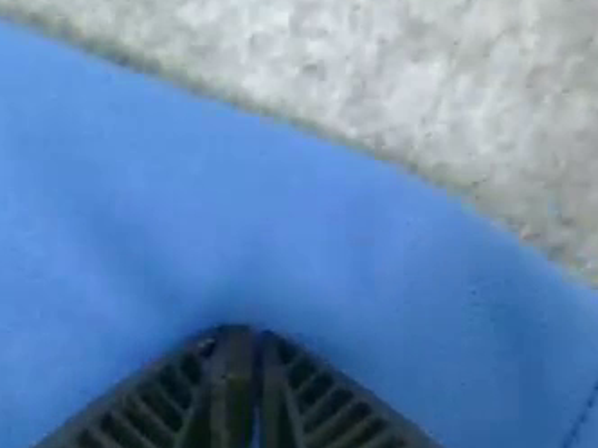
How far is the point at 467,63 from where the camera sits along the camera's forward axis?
0.407 feet

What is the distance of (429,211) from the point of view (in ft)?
0.391

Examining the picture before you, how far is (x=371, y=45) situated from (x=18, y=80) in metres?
0.051

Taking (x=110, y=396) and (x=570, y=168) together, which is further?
(x=570, y=168)

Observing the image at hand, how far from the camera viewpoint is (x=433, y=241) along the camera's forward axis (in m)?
0.119

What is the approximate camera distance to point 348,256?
0.120 metres

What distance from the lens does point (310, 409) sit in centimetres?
11.1

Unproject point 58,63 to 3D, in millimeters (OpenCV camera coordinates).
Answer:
(-34, -22, 114)

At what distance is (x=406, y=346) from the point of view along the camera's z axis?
12.2cm

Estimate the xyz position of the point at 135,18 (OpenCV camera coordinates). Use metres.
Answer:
(-0.023, -0.029, 0.116)

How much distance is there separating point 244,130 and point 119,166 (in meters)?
0.019

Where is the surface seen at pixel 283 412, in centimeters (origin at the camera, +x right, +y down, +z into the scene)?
(-0.2, 2.6, 11.3)

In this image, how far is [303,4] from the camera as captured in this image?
0.120 meters

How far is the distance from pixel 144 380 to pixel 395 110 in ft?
0.176

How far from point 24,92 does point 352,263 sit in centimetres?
5.3

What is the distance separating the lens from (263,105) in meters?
0.120

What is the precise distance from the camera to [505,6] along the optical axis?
0.125 meters

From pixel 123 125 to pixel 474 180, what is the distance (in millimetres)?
53
